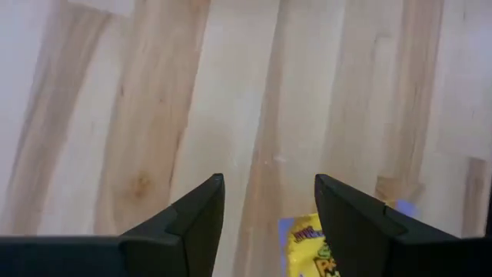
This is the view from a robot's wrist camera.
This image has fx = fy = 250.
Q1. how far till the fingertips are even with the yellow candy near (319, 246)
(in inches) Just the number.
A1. 1.0

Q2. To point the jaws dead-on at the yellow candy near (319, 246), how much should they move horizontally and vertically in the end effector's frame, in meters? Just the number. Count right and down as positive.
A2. [0.034, 0.059]

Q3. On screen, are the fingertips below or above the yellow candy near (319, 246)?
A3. above

